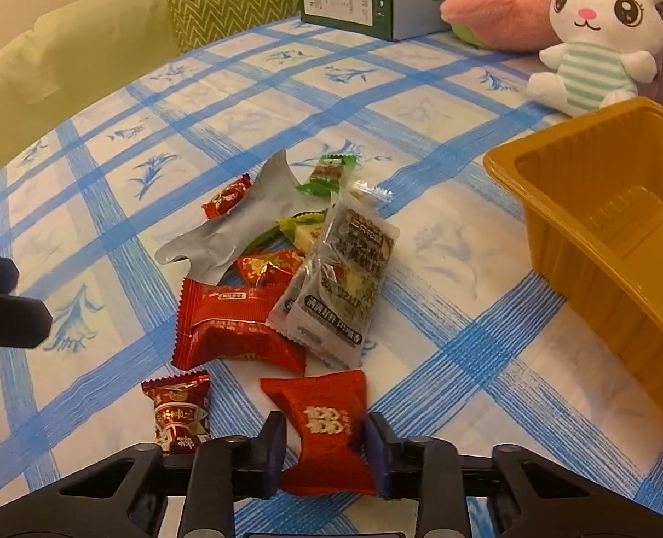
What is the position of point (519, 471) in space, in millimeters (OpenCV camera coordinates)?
(40, 41, 71)

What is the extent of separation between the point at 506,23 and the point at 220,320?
1.568ft

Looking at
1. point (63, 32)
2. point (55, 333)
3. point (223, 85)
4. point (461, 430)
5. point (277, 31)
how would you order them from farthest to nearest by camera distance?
point (63, 32)
point (277, 31)
point (223, 85)
point (55, 333)
point (461, 430)

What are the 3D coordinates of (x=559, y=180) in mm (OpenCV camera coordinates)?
(130, -55, 206)

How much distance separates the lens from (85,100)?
3.825 ft

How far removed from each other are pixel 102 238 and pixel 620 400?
1.175 ft

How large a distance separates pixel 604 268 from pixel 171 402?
7.63 inches

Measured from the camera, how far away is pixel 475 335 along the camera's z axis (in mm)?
197

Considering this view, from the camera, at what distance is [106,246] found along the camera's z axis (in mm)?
277

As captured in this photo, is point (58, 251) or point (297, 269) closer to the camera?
point (297, 269)

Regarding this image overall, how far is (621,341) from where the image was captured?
165 mm

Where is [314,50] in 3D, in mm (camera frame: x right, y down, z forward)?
(-20, -290, 486)

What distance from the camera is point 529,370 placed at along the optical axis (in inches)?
7.10

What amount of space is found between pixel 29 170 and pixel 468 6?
56.0 cm

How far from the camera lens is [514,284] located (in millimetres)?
215

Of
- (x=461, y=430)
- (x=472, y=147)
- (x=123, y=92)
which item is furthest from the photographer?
(x=123, y=92)

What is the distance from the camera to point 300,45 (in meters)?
0.51

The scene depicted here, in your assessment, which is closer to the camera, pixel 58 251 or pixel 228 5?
pixel 58 251

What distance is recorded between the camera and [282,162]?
26.9cm

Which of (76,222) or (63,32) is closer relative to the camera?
(76,222)

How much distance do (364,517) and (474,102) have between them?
0.36 m

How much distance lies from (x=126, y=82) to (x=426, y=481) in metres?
1.51

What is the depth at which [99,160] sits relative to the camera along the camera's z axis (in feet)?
1.23
